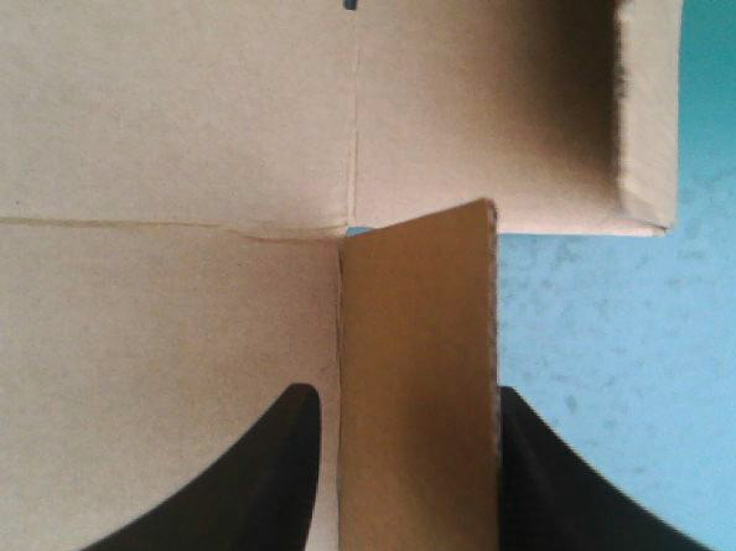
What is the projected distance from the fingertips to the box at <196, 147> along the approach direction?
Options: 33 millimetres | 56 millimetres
56 millimetres
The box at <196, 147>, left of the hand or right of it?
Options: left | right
left
